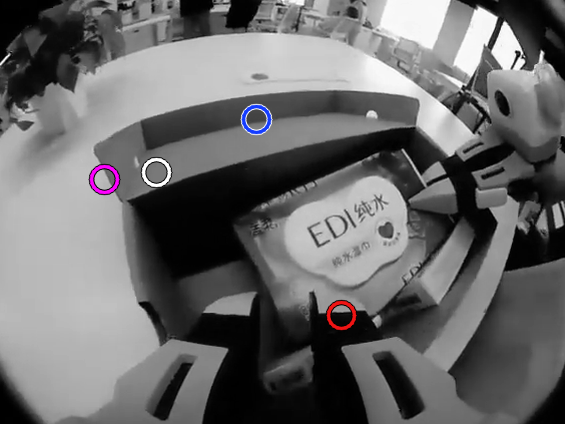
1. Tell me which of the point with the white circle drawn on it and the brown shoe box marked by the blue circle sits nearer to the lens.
the point with the white circle drawn on it
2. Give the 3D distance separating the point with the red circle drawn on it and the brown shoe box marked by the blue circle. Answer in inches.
around 10.1 in
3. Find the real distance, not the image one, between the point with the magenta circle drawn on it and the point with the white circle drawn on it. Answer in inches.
around 6.4 in
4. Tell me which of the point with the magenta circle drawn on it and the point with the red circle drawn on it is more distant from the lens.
the point with the magenta circle drawn on it
